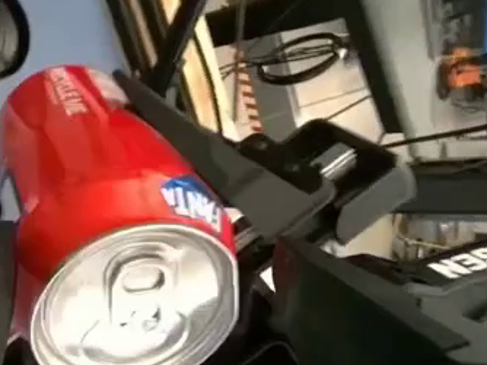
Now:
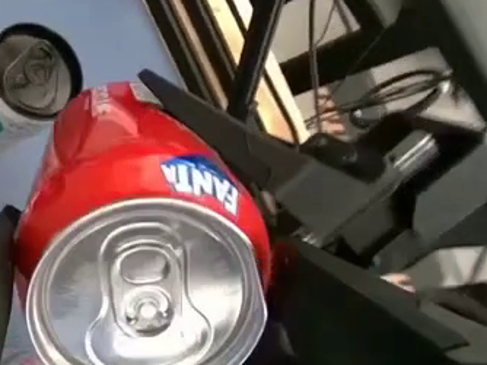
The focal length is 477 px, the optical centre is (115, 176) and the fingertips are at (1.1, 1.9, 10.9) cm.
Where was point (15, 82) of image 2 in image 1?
out of view
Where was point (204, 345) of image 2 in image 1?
[180, 340]
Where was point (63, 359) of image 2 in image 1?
[56, 360]
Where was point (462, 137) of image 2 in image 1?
[379, 158]
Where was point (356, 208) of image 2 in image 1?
[297, 214]
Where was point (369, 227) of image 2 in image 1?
[303, 228]
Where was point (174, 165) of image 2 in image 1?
[171, 189]
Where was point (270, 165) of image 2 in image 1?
[227, 172]
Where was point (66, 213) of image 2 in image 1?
[75, 235]
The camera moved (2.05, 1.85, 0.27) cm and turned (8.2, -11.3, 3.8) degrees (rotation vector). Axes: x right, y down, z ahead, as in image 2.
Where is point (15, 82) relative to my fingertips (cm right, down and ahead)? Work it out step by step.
Match in image 1: out of view, so can't triangulate
Depth by eye ≈ 24.7 cm
Right of the camera = (x − centre x) × depth ÷ focal length = (15 − 115) × 24.7 ÷ 477 = -5.2 cm
Down from the camera = (y − centre y) × depth ÷ focal length = (82 − 176) × 24.7 ÷ 477 = -4.9 cm
Offset = (right, down, depth) − fingertips = (-5.2, -4.9, 24.7) − (1.1, 1.9, 10.9) = (-6.3, -6.8, 13.8) cm
Would the fingertips close on that exact spot? no
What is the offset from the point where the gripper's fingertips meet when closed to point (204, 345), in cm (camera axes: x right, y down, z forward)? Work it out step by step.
Match in image 1: (180, 340)
Lens distortion: small
Corrected for the turn = (180, 340) rotated by (-8.2, 11.3, -3.8) degrees = (302, 424)
Shift in x = 302 − 204 = 98 px
Pixels from centre = 302 − 115 = 187 px
Depth = (focal length × move right − pixels from centre × move ahead) ÷ shift = (477 × 2.05 − 187 × 0.27) ÷ 98 = (977.85 − 50.49) ÷ 98 = 927.36 ÷ 98 = 9.5 cm
Right of the camera = (x − centre x) × depth ÷ focal length = (204 − 115) × 9.5 ÷ 477 = 1.8 cm
Down from the camera = (y − centre y) × depth ÷ focal length = (345 − 176) × 9.5 ÷ 477 = 3.4 cm
Offset = (right, down, depth) − fingertips = (1.8, 3.4, 9.5) − (1.1, 1.9, 10.9) = (0.7, 1.5, -1.4) cm
Would the fingertips close on that exact spot? yes
